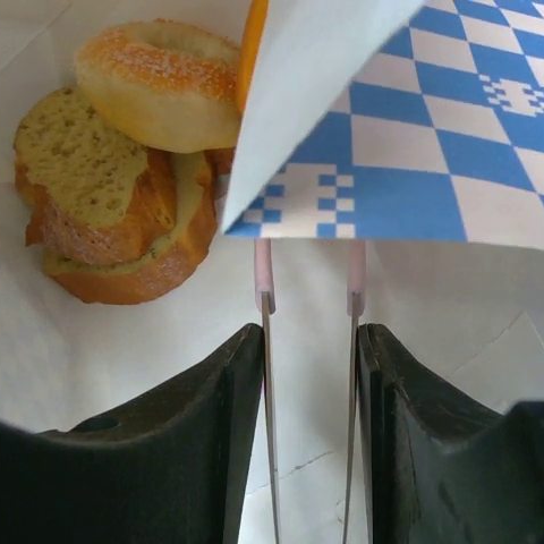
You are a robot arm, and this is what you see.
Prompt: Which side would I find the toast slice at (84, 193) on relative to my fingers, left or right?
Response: Left.

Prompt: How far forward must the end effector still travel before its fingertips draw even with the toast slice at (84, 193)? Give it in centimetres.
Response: 5.9 centimetres.

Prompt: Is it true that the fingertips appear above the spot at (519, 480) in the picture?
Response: Yes.

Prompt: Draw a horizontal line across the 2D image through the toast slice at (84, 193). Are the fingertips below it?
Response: Yes.

